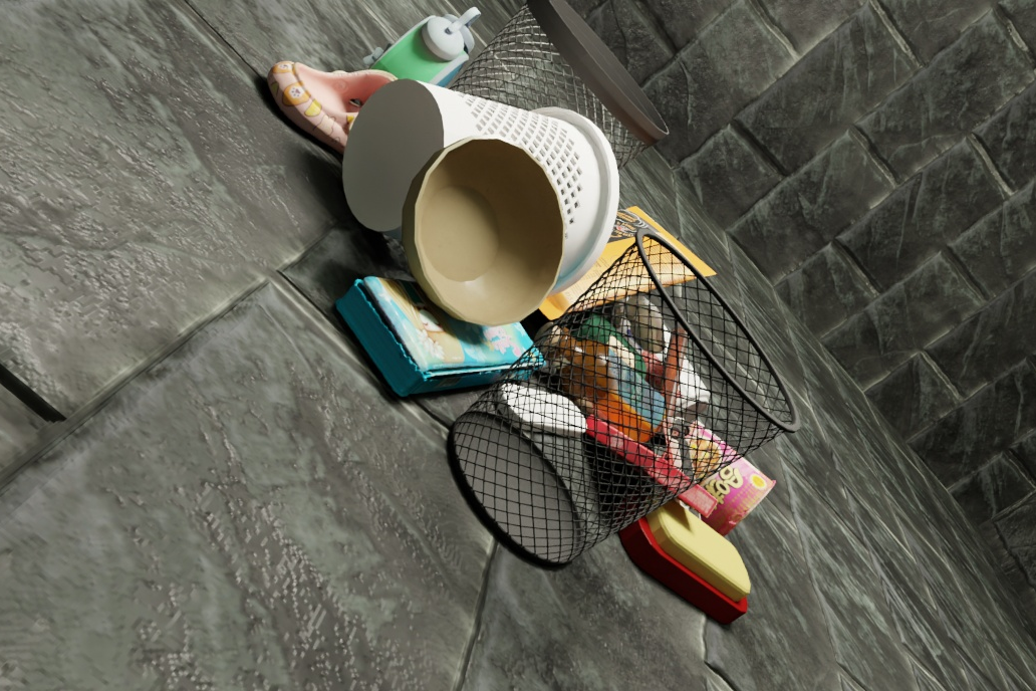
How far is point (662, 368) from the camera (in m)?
1.079
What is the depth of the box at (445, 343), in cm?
77.5
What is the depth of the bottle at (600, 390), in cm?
94.1
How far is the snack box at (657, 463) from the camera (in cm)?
88.5
